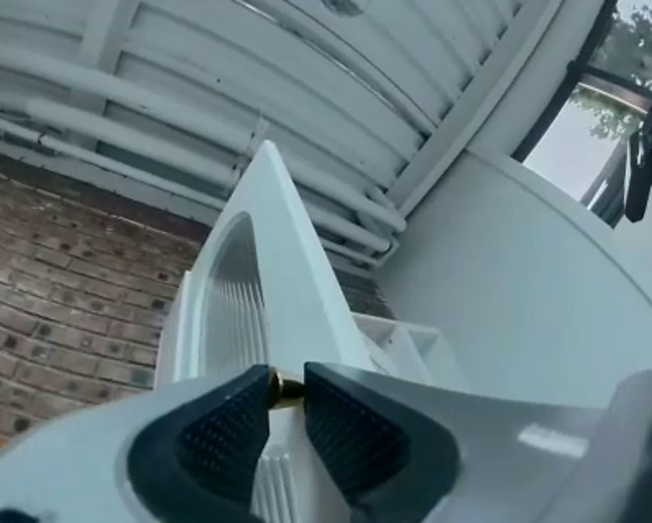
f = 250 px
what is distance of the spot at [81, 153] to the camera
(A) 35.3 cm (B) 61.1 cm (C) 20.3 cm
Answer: (B)
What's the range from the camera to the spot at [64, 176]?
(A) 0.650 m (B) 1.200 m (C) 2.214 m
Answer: (A)
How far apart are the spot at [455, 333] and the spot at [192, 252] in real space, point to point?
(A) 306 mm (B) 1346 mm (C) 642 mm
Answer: (B)
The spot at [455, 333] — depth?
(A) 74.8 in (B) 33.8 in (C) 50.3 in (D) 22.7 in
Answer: (C)
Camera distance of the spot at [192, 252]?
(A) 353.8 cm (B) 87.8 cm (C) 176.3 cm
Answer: (B)
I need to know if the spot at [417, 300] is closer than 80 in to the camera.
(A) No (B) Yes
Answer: (B)
